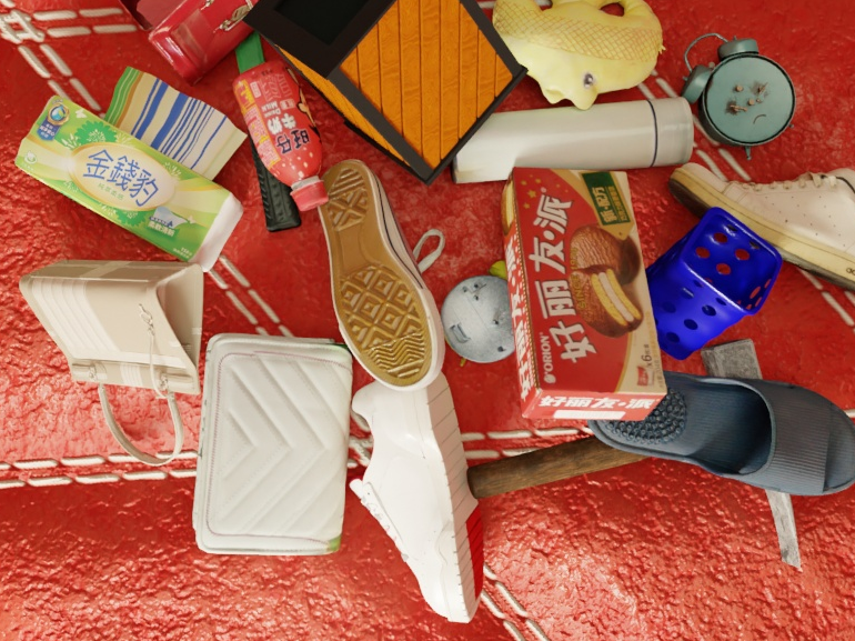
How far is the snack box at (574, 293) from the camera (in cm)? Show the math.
Opposite edges: (569, 169), (594, 419)
Real size across the view ≈ 22.7 cm
Size in pixels = √((594 - 569)² + (419 - 169)²) = 251 px
Focal length ≈ 1020 px
Depth = focal length × real size / size in pixels = 1020 × 22.7 / 251 = 92.2 cm
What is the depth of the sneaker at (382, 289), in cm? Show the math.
Opposite edges: (325, 173), (423, 387)
Real size across the view ≈ 22.3 cm
Size in pixels = √((423 - 325)² + (387 - 173)²) = 235 px
Depth = focal length × real size / size in pixels = 1020 × 22.3 / 235 = 96.8 cm
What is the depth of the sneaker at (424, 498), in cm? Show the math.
Opposite edges: (388, 386), (445, 617)
Real size across the view ≈ 22.4 cm
Size in pixels = √((445 - 388)² + (617 - 386)²) = 238 px
Depth = focal length × real size / size in pixels = 1020 × 22.4 / 238 = 96.0 cm
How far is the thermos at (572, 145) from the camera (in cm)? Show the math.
Opposite edges: (457, 153), (694, 132)
Real size across the view ≈ 22.9 cm
Size in pixels = √((694 - 457)² + (153 - 132)²) = 238 px
Depth = focal length × real size / size in pixels = 1020 × 22.9 / 238 = 98.1 cm
